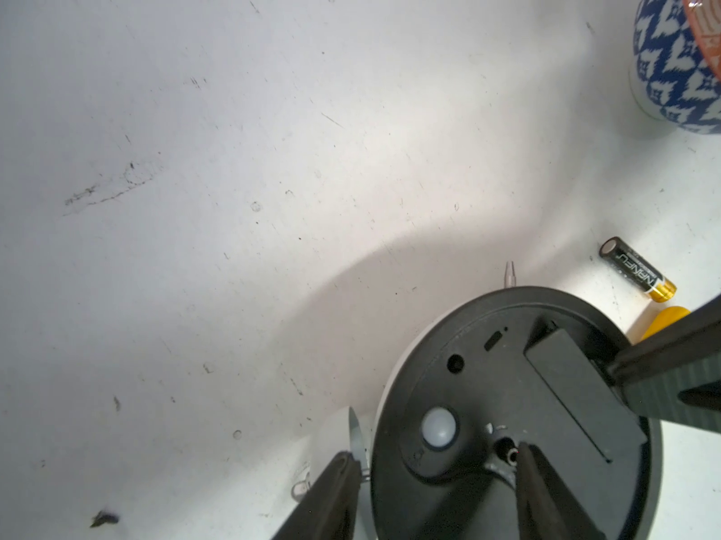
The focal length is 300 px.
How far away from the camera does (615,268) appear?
0.530 ft

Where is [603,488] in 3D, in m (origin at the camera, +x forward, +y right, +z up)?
(0.100, 0.090, -0.076)

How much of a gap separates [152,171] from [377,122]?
0.106 metres

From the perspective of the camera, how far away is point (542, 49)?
172 mm

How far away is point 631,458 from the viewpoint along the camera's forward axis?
0.101 m

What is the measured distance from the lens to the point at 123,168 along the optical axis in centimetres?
14.5

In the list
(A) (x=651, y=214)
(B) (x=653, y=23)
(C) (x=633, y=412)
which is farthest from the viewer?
(A) (x=651, y=214)

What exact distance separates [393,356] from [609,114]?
7.51 inches

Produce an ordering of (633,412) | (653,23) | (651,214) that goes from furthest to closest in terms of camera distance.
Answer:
(651,214), (653,23), (633,412)

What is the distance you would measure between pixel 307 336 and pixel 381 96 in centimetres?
12.1

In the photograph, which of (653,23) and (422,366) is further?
(653,23)

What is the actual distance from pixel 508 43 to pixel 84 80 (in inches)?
8.33

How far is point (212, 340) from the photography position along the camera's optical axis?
0.140 m

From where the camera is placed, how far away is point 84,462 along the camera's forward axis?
0.432ft

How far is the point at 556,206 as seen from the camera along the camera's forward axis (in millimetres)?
163

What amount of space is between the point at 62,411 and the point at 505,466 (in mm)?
172

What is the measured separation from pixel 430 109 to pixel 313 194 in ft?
0.255

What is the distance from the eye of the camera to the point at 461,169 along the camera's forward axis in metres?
0.160

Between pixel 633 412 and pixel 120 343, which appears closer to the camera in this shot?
pixel 633 412

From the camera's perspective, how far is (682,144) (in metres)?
0.173

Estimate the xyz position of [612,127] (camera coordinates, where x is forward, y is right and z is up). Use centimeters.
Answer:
(17.1, 15.6, 8.3)

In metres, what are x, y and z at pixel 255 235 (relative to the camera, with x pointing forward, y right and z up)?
(0.147, -0.047, 0.015)

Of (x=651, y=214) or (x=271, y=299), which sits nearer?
(x=271, y=299)
